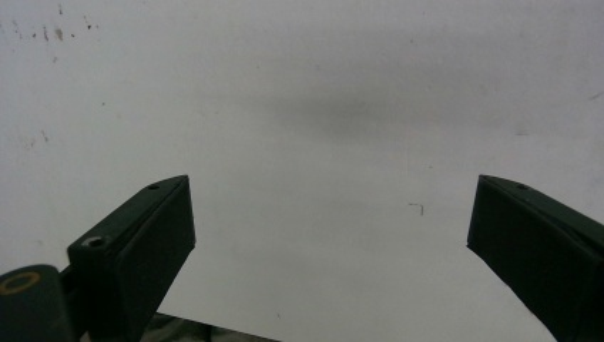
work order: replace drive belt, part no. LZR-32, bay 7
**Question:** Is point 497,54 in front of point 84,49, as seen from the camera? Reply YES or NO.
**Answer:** YES.

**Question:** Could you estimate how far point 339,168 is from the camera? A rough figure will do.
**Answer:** Point 339,168 sits about 152 mm away.

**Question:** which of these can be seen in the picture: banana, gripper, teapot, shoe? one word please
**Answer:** gripper

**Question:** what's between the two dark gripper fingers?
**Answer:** a bare pale surface

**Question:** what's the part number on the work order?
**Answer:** LZR-32

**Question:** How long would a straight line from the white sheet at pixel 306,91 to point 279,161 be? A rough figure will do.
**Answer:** Around 38 mm, point to point.

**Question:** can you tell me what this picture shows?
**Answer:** two dark gripper fingers reach in from the left and right over a mostly empty, pale surface with a few small dark marks and specks on it.

